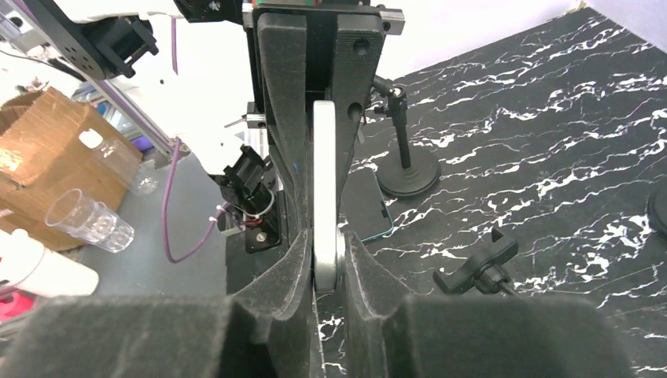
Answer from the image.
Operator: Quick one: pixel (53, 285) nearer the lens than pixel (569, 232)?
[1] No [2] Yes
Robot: [1]
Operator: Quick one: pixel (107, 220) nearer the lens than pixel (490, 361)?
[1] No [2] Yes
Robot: [1]
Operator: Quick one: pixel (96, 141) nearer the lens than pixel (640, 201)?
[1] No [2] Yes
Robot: [1]
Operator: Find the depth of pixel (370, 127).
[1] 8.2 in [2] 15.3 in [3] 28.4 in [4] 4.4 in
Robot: [3]
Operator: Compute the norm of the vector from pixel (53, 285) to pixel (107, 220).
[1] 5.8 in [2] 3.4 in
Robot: [1]
